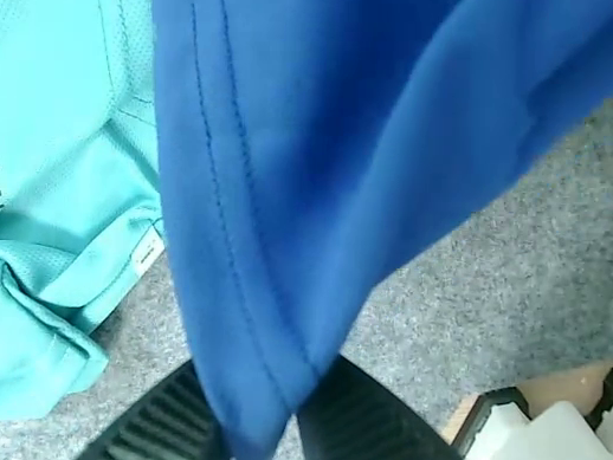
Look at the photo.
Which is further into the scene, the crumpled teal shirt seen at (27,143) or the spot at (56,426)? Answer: Looks like the spot at (56,426).
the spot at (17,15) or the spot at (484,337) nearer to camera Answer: The spot at (17,15) is closer to the camera.
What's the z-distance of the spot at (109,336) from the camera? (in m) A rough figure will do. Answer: Its depth is about 0.22 m.
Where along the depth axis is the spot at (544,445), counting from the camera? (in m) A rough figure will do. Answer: Its depth is about 0.22 m.
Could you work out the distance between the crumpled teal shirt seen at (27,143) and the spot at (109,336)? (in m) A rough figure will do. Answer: It comes to 0.08 m.
